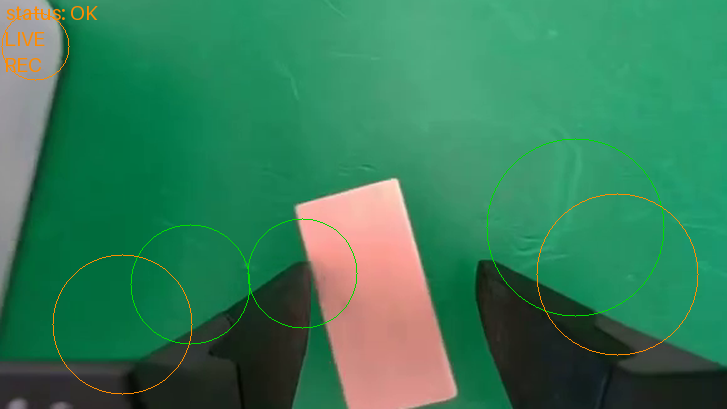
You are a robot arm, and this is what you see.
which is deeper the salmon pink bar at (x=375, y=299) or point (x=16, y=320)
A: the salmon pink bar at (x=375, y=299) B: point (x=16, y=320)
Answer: B
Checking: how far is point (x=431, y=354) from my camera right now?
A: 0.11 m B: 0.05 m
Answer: A
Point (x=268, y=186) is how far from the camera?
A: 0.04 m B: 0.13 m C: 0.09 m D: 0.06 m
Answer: B
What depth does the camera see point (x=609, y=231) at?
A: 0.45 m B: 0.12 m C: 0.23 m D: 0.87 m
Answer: B
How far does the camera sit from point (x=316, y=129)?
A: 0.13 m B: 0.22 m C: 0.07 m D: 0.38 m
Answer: A
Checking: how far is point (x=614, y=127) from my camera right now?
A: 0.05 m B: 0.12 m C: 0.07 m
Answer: B
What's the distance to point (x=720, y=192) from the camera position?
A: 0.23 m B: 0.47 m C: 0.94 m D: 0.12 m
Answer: D
